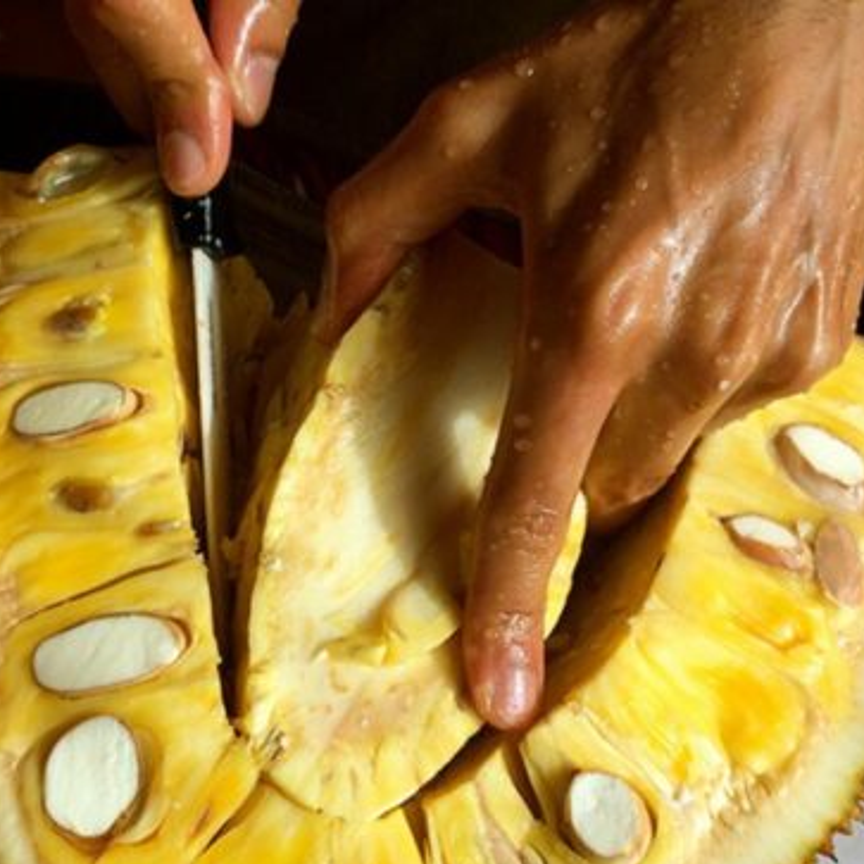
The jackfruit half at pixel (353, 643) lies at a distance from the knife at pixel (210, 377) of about 7.7 centimeters.
